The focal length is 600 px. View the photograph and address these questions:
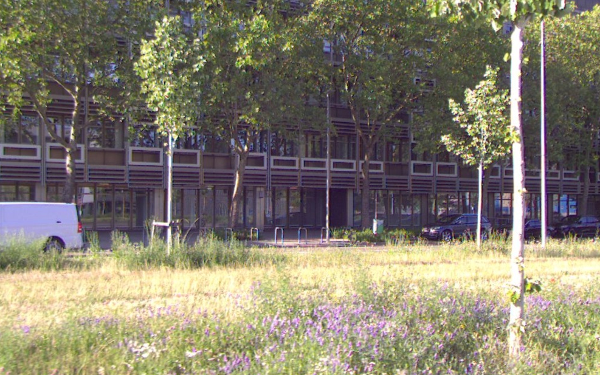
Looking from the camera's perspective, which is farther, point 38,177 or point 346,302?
point 38,177

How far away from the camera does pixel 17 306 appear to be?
726 cm

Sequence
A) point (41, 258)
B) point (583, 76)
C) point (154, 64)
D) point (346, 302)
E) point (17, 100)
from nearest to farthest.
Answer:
point (346, 302), point (41, 258), point (154, 64), point (17, 100), point (583, 76)

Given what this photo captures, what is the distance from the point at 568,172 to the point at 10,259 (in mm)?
54863

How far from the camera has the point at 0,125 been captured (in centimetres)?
3564

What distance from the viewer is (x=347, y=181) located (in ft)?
151

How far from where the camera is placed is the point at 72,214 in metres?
20.7

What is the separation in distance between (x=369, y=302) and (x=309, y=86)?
3304 centimetres

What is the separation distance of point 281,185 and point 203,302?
4081 cm

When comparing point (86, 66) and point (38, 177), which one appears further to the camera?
point (38, 177)

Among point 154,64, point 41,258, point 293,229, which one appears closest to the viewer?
point 41,258

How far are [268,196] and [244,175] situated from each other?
922 cm

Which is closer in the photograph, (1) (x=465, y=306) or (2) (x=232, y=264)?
(1) (x=465, y=306)

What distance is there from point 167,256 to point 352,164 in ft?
112

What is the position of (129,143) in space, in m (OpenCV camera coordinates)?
(-10.92, -2.68, 37.97)

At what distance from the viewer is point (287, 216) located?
53.6 meters

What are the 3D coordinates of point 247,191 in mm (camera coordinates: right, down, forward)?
(-4137, 334, 46343)

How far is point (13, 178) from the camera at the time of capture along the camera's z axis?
3842cm

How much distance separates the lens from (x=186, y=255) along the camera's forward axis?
41.5 ft

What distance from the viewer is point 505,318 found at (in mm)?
5394

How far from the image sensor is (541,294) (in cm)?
737

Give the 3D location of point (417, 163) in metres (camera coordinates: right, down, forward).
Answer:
(9.75, -1.86, 50.48)

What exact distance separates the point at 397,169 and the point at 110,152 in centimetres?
2305
